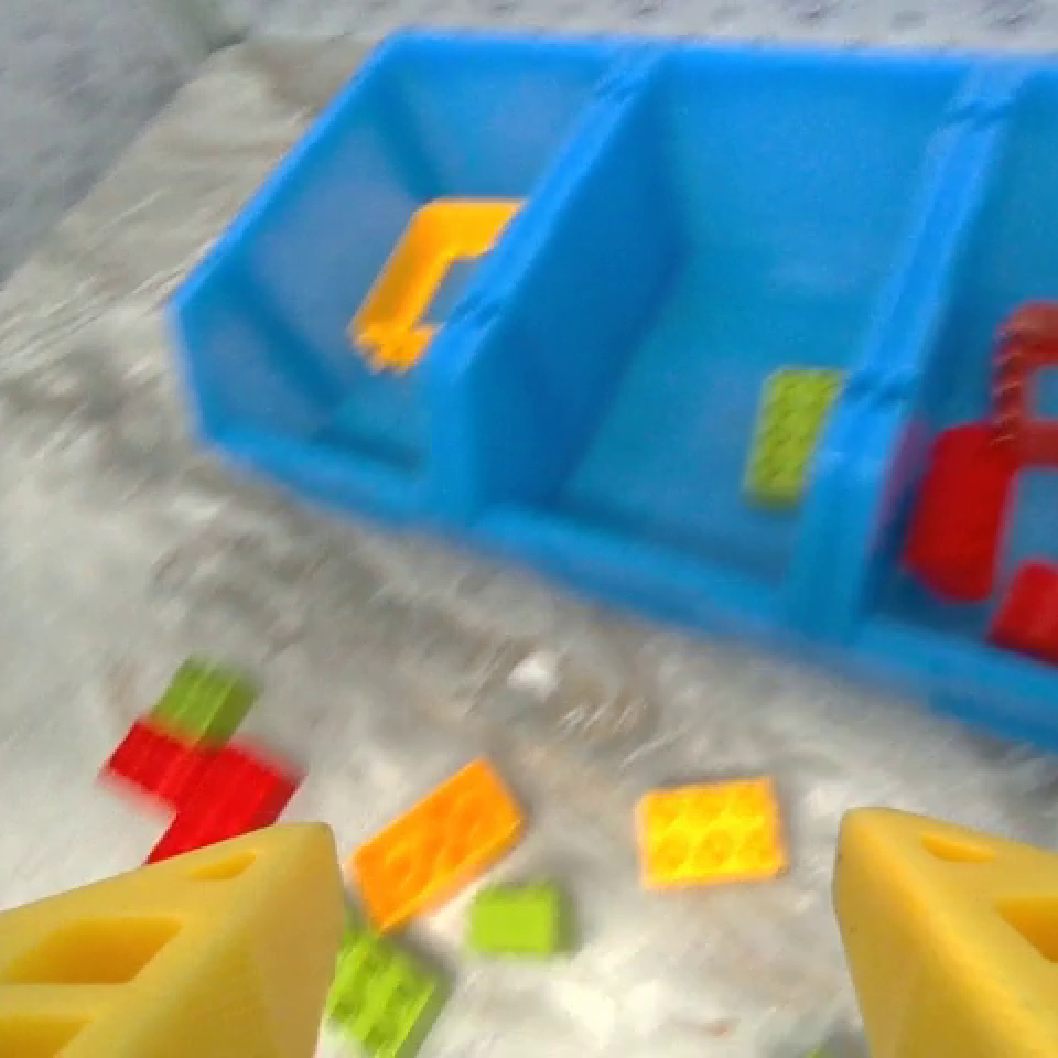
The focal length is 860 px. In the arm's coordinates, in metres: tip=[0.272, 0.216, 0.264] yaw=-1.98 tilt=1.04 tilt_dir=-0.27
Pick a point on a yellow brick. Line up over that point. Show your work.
Yellow brick: at (708, 836)
Going straight down, the gripper lands at: (755, 1010)
Gap right in the picture ~ -0.009 m
Gap up in the picture ~ 0.054 m
Picture right, in the arm's axes = (cos(yaw), sin(yaw)) = (cos(-1.98), sin(-1.98)) = (-0.398, -0.917)
Picture up, in the arm's axes = (-sin(yaw), cos(yaw)) = (0.917, -0.398)
Move = gap right * picture right + gap up * picture up = -0.009 * (-0.398, -0.917) + 0.054 * (0.917, -0.398) = (0.053, -0.013) m
New position = tip + move = (0.272, 0.216) + (0.053, -0.013) = (0.325, 0.203) m
Length of the move = sqrt(0.053**2 + (-0.013)**2) = 0.055 m
Already lined up (within 0.02 m)? 0.055 >= 0.02, so no
